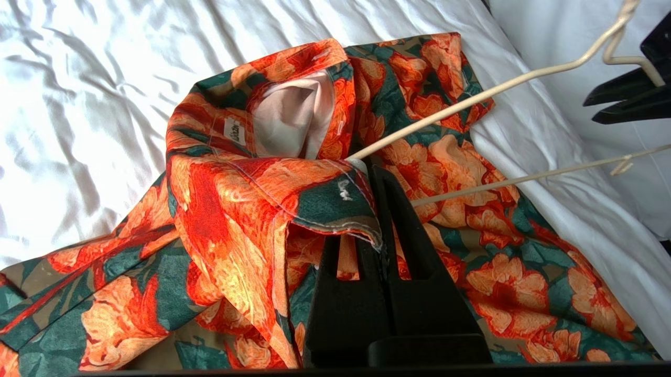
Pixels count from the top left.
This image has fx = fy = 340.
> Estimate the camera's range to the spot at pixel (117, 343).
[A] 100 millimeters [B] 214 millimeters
[B] 214 millimeters
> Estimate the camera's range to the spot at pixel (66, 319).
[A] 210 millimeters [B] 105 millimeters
[A] 210 millimeters
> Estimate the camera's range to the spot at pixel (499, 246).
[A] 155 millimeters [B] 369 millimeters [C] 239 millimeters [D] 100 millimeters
[B] 369 millimeters
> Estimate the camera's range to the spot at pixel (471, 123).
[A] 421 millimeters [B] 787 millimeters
[A] 421 millimeters
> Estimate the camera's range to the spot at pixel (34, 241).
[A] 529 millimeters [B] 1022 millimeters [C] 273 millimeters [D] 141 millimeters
[C] 273 millimeters
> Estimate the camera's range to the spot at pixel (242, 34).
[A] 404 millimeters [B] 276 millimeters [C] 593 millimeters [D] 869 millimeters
[A] 404 millimeters
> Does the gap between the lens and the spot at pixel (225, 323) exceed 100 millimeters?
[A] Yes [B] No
[A] Yes
